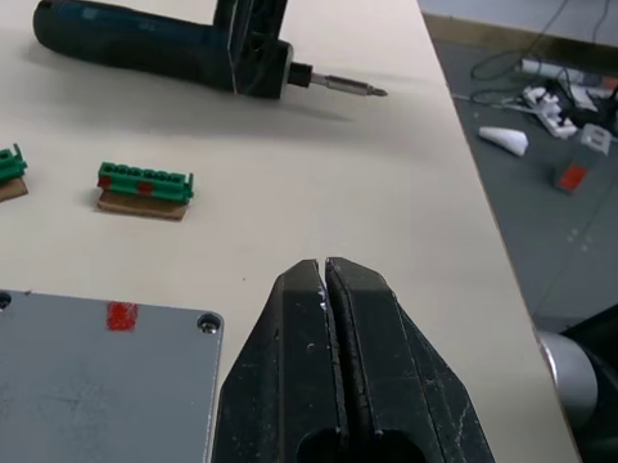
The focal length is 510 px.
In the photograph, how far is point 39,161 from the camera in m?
0.244

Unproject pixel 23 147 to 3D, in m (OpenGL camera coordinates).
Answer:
(-0.146, 0.043, -0.248)

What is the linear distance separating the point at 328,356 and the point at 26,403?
0.097 metres

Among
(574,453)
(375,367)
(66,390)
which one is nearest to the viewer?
(375,367)

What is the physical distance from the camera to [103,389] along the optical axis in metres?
0.128

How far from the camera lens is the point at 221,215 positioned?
24.3 centimetres

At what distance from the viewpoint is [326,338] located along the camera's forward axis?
0.068 metres

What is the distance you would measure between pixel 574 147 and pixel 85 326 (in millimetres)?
1263

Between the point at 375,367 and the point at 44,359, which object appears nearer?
the point at 375,367

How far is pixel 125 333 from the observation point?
14.0 centimetres

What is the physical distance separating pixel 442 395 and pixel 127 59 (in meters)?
0.291

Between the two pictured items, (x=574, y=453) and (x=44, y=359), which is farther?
(x=574, y=453)

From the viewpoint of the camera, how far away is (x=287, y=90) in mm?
312

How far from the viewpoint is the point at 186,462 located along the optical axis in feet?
0.394

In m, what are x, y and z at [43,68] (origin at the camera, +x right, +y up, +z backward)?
(-0.159, 0.098, -0.291)

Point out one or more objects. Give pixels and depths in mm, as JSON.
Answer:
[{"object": "lid", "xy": [55, 403], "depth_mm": 123}]

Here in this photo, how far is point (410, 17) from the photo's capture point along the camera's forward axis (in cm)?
42.3

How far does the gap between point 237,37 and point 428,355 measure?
23.7 centimetres
